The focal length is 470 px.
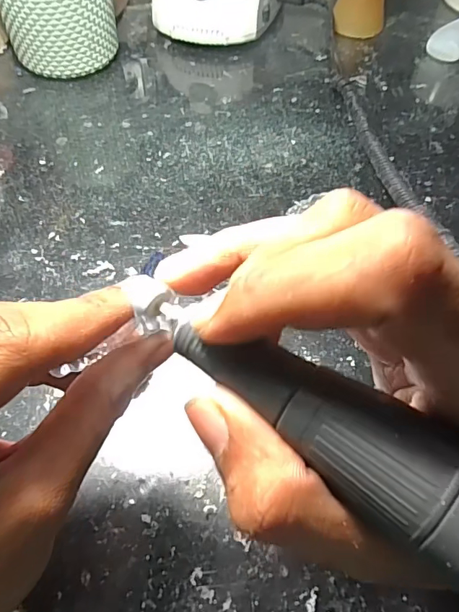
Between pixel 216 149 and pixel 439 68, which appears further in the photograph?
pixel 439 68

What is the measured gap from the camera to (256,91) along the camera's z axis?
1.336 feet

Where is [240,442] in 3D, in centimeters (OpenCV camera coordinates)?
(0.3, 3.1, 10.7)

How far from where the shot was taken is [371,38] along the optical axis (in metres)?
0.45

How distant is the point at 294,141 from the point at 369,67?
0.404 ft

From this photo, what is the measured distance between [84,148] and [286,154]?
6.14 inches

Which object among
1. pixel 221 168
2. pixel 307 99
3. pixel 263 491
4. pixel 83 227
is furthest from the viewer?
pixel 307 99

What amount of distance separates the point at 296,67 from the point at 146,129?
0.15 m

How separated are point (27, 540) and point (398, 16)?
541 millimetres

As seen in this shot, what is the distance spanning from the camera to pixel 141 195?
0.34 metres

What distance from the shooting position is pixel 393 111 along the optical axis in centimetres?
39.6

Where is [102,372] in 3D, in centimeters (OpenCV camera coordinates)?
(-4.1, 2.1, 14.9)

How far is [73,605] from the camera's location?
0.20 m

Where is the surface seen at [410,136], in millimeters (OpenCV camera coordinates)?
(143, -135, 381)

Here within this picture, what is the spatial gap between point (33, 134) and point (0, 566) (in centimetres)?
33.0

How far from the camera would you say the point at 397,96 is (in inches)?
16.01

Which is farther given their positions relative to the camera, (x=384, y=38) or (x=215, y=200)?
(x=384, y=38)

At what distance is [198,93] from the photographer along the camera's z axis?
404 millimetres

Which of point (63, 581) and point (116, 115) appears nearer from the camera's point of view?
point (63, 581)

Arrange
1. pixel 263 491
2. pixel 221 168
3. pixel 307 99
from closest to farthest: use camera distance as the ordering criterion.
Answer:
1. pixel 263 491
2. pixel 221 168
3. pixel 307 99

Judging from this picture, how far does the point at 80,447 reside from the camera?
0.459ft

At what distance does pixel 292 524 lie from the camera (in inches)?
3.94

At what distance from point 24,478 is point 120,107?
33.7 cm
